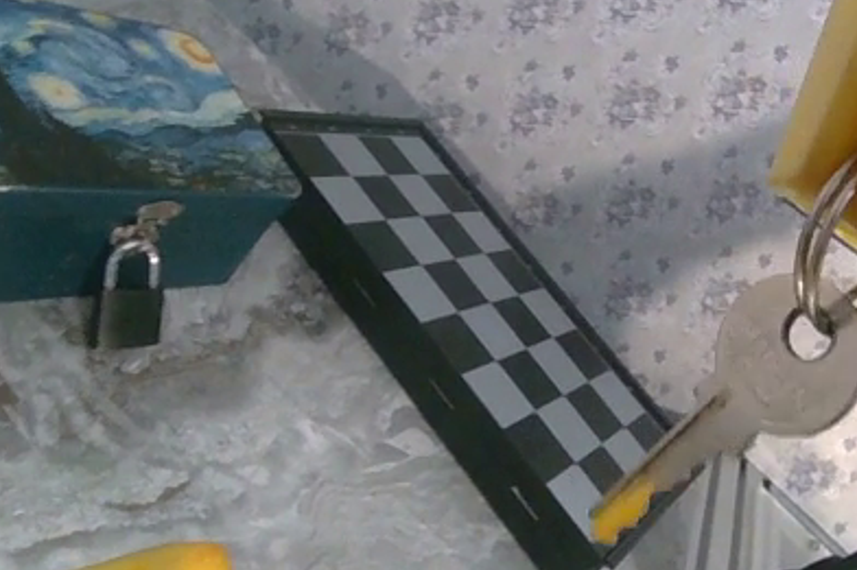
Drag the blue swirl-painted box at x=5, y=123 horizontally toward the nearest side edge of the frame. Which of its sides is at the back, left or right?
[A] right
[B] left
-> A
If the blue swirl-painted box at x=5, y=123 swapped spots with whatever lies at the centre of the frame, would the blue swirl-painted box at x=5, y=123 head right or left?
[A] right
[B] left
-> A
